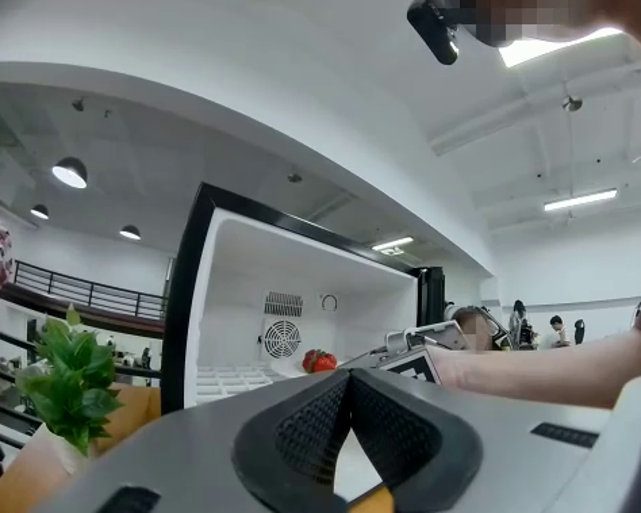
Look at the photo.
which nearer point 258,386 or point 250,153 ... Point 258,386.
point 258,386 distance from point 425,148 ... 115.0 inches.
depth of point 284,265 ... 13.1 inches.
